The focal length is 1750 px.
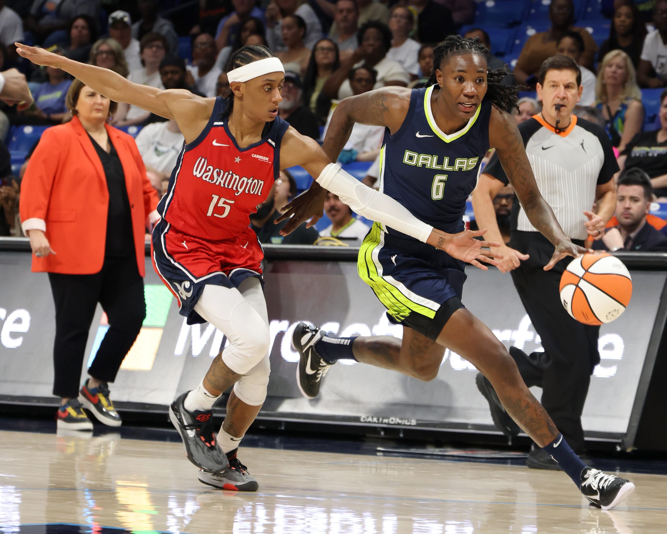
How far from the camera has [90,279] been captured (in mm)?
12062

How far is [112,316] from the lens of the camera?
39.8 ft

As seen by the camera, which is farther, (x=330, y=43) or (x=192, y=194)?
(x=330, y=43)

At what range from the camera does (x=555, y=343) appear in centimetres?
1009

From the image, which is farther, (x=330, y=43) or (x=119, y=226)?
(x=330, y=43)

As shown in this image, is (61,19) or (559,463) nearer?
(559,463)

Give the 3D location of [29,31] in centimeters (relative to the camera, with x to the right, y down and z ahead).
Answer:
(-472, -365, 2711)

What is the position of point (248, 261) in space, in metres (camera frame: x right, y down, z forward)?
(-0.41, -0.03, 8.43)

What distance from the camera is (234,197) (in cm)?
807

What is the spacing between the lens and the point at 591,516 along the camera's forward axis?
23.5 ft

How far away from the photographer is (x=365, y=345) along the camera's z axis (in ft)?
31.6

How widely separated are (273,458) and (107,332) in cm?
243

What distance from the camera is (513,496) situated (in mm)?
8125

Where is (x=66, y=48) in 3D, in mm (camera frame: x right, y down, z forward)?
(-3930, -3219, 25781)

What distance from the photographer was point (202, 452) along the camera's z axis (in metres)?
7.91

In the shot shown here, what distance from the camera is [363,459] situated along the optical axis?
33.8 ft

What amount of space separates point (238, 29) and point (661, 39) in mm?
6423

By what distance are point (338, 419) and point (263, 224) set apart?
3900 mm

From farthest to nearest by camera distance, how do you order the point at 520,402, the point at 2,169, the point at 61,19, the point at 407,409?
the point at 61,19 → the point at 2,169 → the point at 407,409 → the point at 520,402

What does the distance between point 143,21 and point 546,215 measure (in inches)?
718

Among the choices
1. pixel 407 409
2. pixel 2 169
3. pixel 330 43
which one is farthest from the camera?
pixel 330 43

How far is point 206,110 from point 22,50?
89 cm

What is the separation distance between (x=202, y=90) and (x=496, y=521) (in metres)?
16.4
